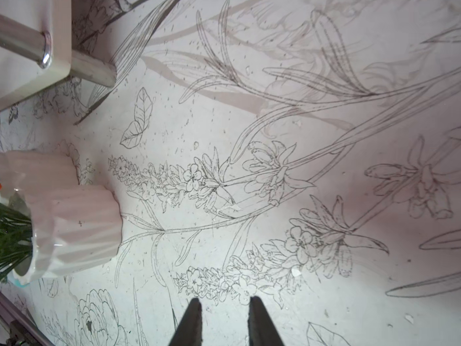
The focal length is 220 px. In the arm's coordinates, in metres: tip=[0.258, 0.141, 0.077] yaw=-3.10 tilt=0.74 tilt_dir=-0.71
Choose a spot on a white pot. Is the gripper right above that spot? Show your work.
White pot: pixel (76, 220)
Where the gripper would land: (281, 264)
Gap right in the picture ~ -0.188 m
Gap up in the picture ~ 0.020 m
Picture right, in the arm's axes = (cos(yaw), sin(yaw)) = (cos(-3.10), sin(-3.10)) = (-0.999, -0.042)
Picture up, in the arm's axes = (-sin(yaw), cos(yaw)) = (0.042, -0.999)
Move = gap right * picture right + gap up * picture up = -0.188 * (-0.999, -0.042) + 0.020 * (0.042, -0.999) = (0.189, -0.012) m
Target = tip + move = (0.258, 0.141) + (0.189, -0.012) = (0.447, 0.129) m
Length of the move = sqrt(0.189**2 + (-0.012)**2) = 0.189 m
Lined up (within 0.02 m)? 0.189 >= 0.02, so no
